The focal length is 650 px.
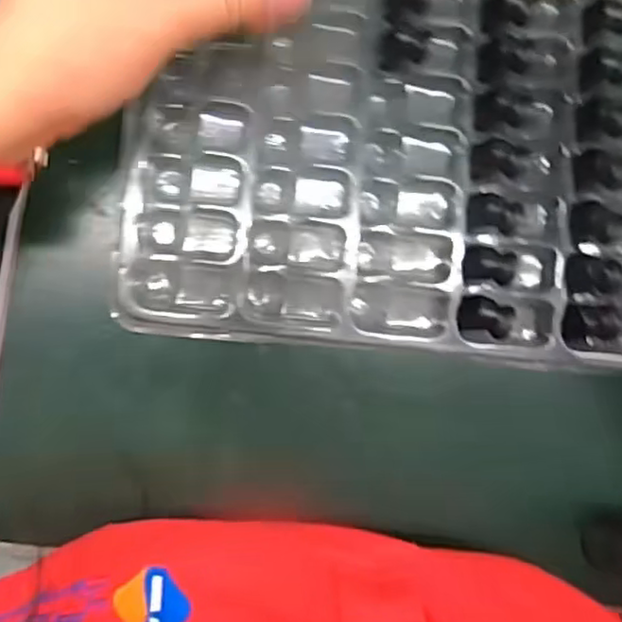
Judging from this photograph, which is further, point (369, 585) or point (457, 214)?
point (457, 214)

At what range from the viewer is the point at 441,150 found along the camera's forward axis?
0.986 ft

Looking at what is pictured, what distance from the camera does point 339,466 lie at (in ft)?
1.064

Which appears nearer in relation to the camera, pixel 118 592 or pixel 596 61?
pixel 118 592

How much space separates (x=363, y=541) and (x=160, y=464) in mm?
102

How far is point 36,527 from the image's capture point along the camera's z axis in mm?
307

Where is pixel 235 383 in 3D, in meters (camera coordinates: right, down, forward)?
(-0.038, 0.033, 0.317)

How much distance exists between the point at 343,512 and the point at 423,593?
0.235ft

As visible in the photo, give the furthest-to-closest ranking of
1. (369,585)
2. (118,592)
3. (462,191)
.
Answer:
(462,191), (369,585), (118,592)

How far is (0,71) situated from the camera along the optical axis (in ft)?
0.619

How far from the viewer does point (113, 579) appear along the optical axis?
0.235 meters

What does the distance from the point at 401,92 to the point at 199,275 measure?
13.1cm

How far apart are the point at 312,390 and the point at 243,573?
0.094m

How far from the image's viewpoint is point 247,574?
0.254 metres

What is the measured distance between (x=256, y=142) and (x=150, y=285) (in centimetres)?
8.5

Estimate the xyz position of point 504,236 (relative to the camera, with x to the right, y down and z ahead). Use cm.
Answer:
(8.8, -3.6, 30.5)

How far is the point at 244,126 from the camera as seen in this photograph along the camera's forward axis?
28.3 centimetres

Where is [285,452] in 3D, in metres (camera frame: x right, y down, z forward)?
(-0.014, 0.065, 0.320)

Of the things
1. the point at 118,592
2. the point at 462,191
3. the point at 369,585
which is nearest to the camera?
the point at 118,592

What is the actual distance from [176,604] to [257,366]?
0.113m

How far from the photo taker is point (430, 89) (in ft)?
0.991

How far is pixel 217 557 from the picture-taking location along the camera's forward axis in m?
0.260

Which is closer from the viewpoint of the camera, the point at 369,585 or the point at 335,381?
the point at 369,585
